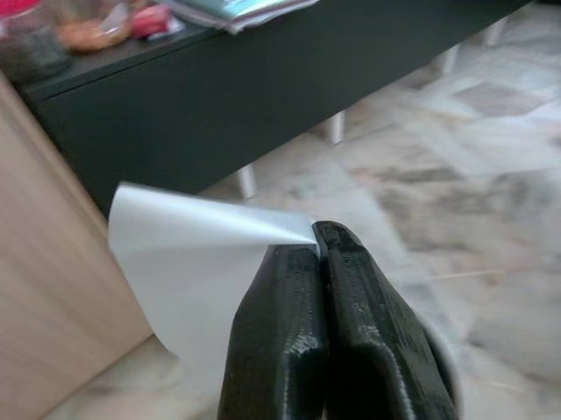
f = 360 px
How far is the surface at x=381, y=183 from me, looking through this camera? Approx. 1051 mm
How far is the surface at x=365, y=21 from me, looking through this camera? Approx. 848 mm
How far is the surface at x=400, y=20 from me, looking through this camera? Approx. 921 mm
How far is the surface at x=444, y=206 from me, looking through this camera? Approx. 973 mm
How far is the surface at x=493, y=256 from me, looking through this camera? Approx. 866 mm
